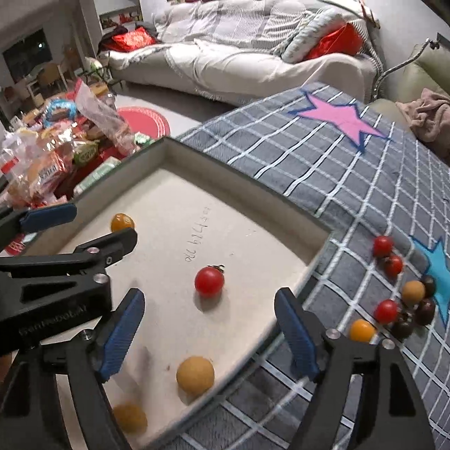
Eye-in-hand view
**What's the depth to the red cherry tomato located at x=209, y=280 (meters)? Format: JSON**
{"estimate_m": 0.150}

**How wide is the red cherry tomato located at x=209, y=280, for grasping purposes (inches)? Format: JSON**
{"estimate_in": 0.9}

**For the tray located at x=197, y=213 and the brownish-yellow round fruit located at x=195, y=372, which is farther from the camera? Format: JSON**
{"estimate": "tray"}

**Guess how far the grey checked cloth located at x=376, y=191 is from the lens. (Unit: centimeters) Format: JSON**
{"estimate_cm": 20.9}

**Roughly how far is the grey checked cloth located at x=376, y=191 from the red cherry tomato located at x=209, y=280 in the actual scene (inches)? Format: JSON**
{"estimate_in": 9.6}

